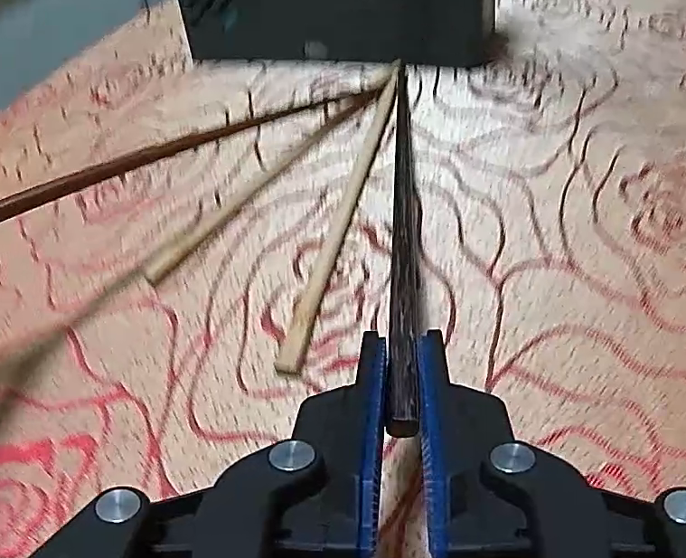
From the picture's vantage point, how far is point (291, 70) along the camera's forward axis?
0.333 metres

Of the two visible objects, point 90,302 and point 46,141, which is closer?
point 90,302

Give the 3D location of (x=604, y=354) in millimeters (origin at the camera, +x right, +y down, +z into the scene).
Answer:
(81, 25, 161)

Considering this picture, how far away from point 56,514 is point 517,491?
0.140m

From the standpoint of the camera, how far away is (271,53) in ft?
1.132

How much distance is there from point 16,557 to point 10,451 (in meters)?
0.041

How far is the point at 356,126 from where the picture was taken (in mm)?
274

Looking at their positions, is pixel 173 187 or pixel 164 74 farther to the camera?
pixel 164 74

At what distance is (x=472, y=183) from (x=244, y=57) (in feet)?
0.678

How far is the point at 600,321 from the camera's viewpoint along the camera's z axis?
0.557 feet

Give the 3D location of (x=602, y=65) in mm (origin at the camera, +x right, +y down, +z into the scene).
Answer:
(158, -129, 296)

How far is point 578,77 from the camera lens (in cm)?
28.9

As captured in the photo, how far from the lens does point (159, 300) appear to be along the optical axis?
0.205 metres

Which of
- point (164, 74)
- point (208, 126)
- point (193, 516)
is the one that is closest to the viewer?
point (193, 516)

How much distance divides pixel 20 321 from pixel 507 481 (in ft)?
0.675

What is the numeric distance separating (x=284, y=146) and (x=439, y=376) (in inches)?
7.56

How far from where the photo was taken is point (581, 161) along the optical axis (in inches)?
9.11

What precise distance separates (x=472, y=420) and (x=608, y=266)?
0.122 m

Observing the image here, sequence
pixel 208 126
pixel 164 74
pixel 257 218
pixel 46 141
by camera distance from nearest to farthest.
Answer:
1. pixel 257 218
2. pixel 208 126
3. pixel 46 141
4. pixel 164 74

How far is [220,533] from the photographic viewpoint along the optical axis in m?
0.068

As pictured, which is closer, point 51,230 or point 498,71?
point 51,230

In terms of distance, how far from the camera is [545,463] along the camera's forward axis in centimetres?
7.8

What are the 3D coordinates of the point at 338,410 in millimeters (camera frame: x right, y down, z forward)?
(-1, 23, 98)
